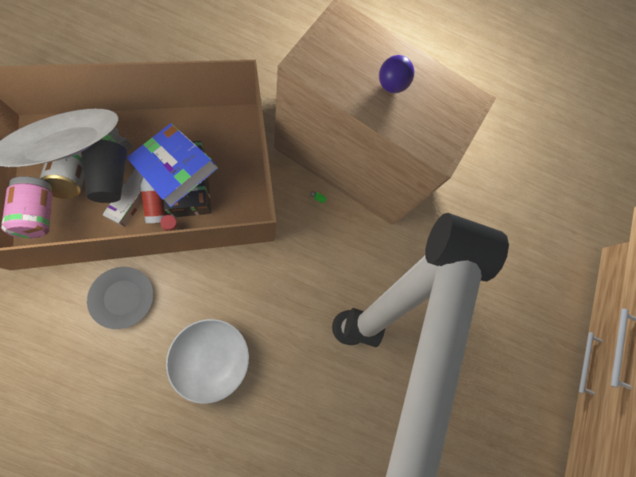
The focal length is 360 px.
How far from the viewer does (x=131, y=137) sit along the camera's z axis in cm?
92.1

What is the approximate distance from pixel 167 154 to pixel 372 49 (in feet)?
1.59

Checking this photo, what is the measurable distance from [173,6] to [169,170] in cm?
60.9

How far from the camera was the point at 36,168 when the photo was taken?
86.9 cm

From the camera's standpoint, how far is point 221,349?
82.7 cm

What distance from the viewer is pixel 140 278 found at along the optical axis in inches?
32.76

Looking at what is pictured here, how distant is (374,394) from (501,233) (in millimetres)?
593

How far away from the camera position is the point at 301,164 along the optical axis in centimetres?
96.3

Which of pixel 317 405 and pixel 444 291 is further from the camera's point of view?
pixel 317 405

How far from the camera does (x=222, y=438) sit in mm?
786

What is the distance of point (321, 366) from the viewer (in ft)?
2.79

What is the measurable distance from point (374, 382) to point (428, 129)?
0.59 metres

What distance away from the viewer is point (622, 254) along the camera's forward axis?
3.109 ft

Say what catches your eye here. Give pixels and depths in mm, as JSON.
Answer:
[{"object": "cylinder", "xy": [168, 222], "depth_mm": 828}, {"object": "ball", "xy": [396, 74], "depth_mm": 635}, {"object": "cup", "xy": [104, 171], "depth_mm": 744}, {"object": "can", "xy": [64, 176], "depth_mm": 741}]

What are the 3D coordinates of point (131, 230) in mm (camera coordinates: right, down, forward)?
(-453, -20, 865)

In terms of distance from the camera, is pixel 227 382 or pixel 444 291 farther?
pixel 227 382

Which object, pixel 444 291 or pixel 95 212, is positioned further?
pixel 95 212

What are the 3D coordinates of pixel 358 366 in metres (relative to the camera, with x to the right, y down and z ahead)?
(0.099, 0.309, 0.864)
